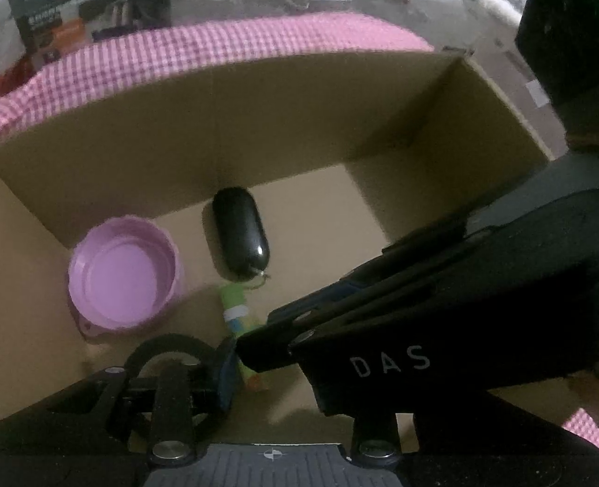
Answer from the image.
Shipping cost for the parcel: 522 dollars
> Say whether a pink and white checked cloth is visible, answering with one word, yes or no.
yes
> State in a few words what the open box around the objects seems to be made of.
brown cardboard
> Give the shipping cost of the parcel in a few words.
522 dollars
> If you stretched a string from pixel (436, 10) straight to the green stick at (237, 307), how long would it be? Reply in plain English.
Around 208.2 cm.
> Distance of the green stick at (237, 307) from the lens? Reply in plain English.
Its depth is about 18.7 cm.
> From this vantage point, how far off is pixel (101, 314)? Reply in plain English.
The depth is 16.6 cm.
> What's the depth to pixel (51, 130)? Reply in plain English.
Around 12.5 cm.
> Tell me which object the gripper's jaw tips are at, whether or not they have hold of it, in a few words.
a small tube with a green end
